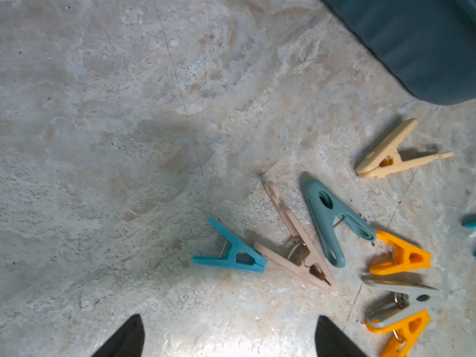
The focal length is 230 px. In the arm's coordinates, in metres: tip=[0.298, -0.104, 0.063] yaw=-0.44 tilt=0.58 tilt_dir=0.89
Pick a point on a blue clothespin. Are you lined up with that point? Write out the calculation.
Blue clothespin: pixel (239, 257)
Where the gripper would land: (217, 282)
Error right in the image ≈ 0.014 m
Error up in the image ≈ 0.014 m
Image right, in the arm's axes = (cos(yaw), sin(yaw)) = (cos(-0.44), sin(-0.44)) = (0.905, -0.426)
Image up, in the arm's axes = (-sin(yaw), cos(yaw)) = (0.426, 0.905)
Move = error right · image right + error up · image up = 0.014 · (0.905, -0.426) + 0.014 · (0.426, 0.905) = (0.019, 0.007) m
Goal = tip + move = (0.298, -0.104) + (0.019, 0.007) = (0.317, -0.097) m
Distance to move = √(0.019² + 0.007²) = 0.02025 m
Lined up (within 0.02 m)? 0.02025 ≥ 0.02, so no
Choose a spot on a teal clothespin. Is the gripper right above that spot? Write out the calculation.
Teal clothespin: pixel (328, 208)
Where the gripper would land: (217, 282)
Error right in the image ≈ 0.072 m
Error up in the image ≈ 0.045 m
Image right, in the arm's axes = (cos(yaw), sin(yaw)) = (cos(-0.44), sin(-0.44)) = (0.905, -0.426)
Image up, in the arm's axes = (-sin(yaw), cos(yaw)) = (0.426, 0.905)
Move = error right · image right + error up · image up = 0.072 · (0.905, -0.426) + 0.045 · (0.426, 0.905) = (0.084, 0.010) m
Goal = tip + move = (0.298, -0.104) + (0.084, 0.010) = (0.382, -0.094) m
Distance to move = √(0.084² + 0.010²) = 0.085 m
Lined up (within 0.02 m)? 0.085 ≥ 0.02, so no
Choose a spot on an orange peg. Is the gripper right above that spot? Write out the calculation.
Orange peg: pixel (410, 257)
Where the gripper would land: (217, 282)
Error right in the image ≈ 0.149 m
Error up in the image ≈ 0.010 m
Image right, in the arm's axes = (cos(yaw), sin(yaw)) = (cos(-0.44), sin(-0.44)) = (0.905, -0.426)
Image up, in the arm's axes = (-sin(yaw), cos(yaw)) = (0.426, 0.905)
Move = error right · image right + error up · image up = 0.149 · (0.905, -0.426) + 0.010 · (0.426, 0.905) = (0.139, -0.054) m
Goal = tip + move = (0.298, -0.104) + (0.139, -0.054) = (0.437, -0.158) m
Distance to move = √(0.139² + (-0.054)²) = 0.149 m
Lined up (within 0.02 m)? 0.149 ≥ 0.02, so no
